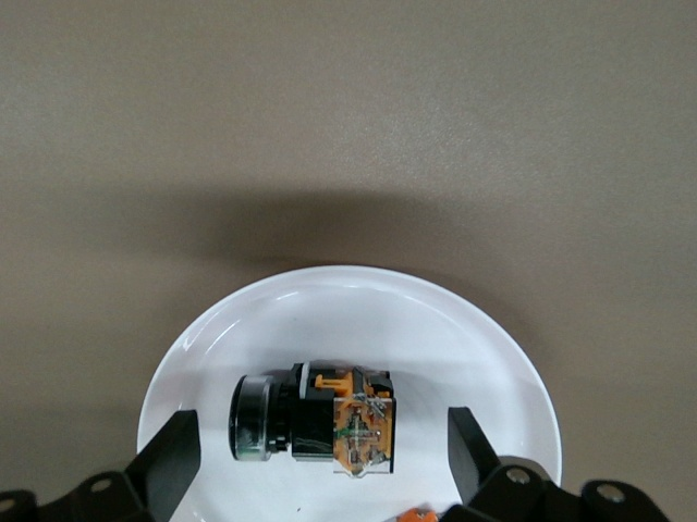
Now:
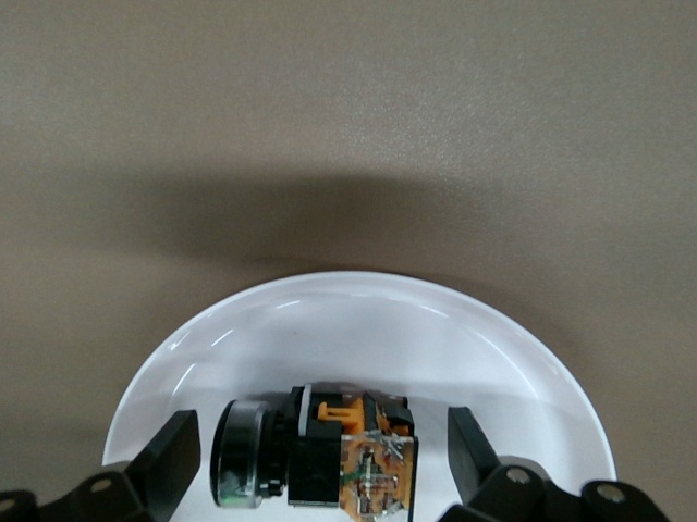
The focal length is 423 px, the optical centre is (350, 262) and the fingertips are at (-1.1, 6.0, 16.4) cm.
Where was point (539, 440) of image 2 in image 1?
[499, 407]
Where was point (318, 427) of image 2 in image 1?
[315, 393]
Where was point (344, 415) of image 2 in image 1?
[336, 384]
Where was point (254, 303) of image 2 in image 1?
[260, 295]
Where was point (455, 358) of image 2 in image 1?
[430, 338]
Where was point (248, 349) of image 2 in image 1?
[256, 333]
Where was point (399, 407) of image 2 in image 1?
[382, 378]
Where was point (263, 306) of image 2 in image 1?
[267, 297]
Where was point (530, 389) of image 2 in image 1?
[491, 364]
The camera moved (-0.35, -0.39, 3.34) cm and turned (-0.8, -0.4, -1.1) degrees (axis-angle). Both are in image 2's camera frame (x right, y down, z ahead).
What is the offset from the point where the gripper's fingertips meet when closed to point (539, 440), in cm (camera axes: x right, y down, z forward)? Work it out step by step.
Same point in image 1: (499, 407)
Lens distortion: small
Corrected for the turn = (499, 407) rotated by (0.8, 0.4, 1.1) degrees = (499, 404)
Disparity in x = 499 - 539 = -40 px
Pixels from centre = 499 - 350 = 149 px
Depth = (focal length · move right - pixels from centre · move ahead) / disparity = (423 · (-0.35) - 149 · 3.34) / (-40) = (-148.05 - 497.66) / (-40) = -645.71 / (-40) = 16.1 cm
Right of the camera ≈ 7.3 cm
Down from the camera ≈ 6.9 cm
Offset = (right, down, depth) - fingertips = (7.3, 6.9, 16.1) - (-1.1, 6.0, 16.4) = (8.4, 0.9, -0.3) cm
Would closing now pinch that exact spot? no
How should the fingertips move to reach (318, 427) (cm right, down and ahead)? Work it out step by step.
Same point in image 1: (315, 393)
Lens distortion: small
Corrected for the turn = (315, 393) rotated by (0.8, 0.4, 1.1) degrees = (316, 386)
Disparity in y = 386 - 427 = -41 px
Pixels from centre = 386 - 262 = 124 px
Depth = (focal length · move down - pixels from centre · move ahead) / disparity = (423 · (-0.39) - 124 · 3.34) / (-41) = (-164.97 - 414.16) / (-41) = -579.13 / (-41) = 14.1 cm
Right of the camera = (x - centre x) · depth / focal length = (318 - 350) · 14.1 / 423 = -1.1 cm
Down from the camera = (y - centre y) · depth / focal length = (427 - 262) · 14.1 / 423 = 5.5 cm
Offset = (right, down, depth) - fingertips = (-1.1, 5.5, 14.1) - (-1.1, 6.0, 16.4) = (0.0, -0.5, -2.3) cm
Would closing now pinch that exact spot? yes
